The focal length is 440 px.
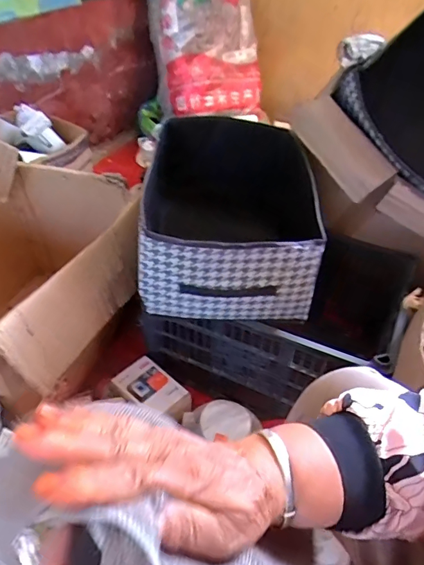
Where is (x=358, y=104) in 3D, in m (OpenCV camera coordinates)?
(0.286, -0.349, 0.870)

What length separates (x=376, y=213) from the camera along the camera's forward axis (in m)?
0.899

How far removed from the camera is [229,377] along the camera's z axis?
94.1cm

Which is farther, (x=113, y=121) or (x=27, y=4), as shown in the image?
(x=113, y=121)

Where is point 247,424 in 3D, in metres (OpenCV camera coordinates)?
(0.068, 0.275, 0.862)

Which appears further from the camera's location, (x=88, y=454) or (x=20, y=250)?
(x=20, y=250)

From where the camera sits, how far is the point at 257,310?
0.764 m

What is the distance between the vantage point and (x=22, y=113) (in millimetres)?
1466

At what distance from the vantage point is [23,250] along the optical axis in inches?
47.09

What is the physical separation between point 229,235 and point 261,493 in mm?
781

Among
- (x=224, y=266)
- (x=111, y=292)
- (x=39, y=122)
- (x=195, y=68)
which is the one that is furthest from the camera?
(x=195, y=68)

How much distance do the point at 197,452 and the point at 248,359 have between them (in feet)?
2.074

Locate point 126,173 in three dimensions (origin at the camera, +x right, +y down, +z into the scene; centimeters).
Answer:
(-39.9, -51.1, 208.6)

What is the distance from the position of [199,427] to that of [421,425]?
1.958 ft

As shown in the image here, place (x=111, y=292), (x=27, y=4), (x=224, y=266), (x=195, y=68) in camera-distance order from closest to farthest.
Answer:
1. (x=224, y=266)
2. (x=111, y=292)
3. (x=27, y=4)
4. (x=195, y=68)

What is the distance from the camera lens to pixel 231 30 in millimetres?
2097

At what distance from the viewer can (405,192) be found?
0.862 metres

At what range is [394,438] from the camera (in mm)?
314

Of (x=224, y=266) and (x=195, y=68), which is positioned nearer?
(x=224, y=266)

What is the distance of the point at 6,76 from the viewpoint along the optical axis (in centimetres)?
150.9

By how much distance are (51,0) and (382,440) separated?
186.6 cm

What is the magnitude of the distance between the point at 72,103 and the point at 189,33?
23.16 inches

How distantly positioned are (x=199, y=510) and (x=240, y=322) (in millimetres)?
579
